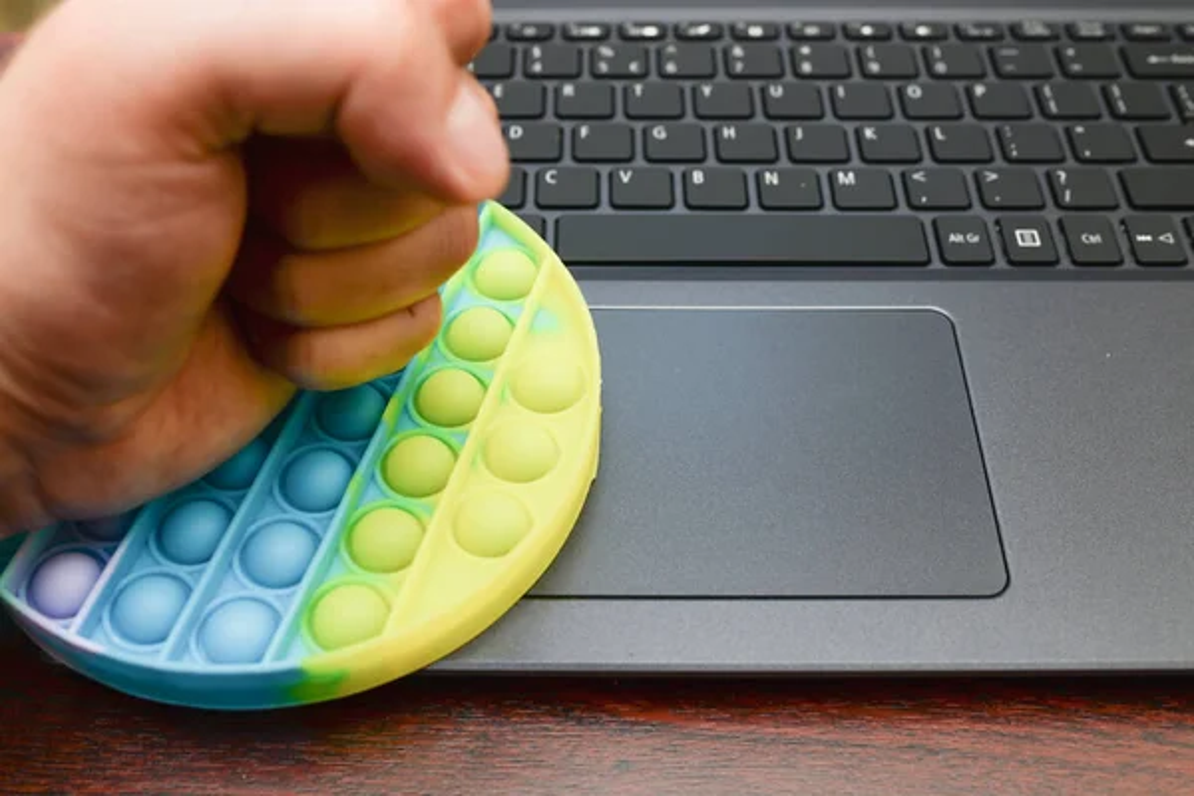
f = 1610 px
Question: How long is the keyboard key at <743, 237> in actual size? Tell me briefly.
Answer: At its longest, the keyboard key at <743, 237> measures roughly 9.3cm.

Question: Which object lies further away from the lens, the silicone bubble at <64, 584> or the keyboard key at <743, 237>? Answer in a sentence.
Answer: Comparing the silicone bubble at <64, 584> with the keyboard key at <743, 237>, the object at greater depth is the keyboard key.

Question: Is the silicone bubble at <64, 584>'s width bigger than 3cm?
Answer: No

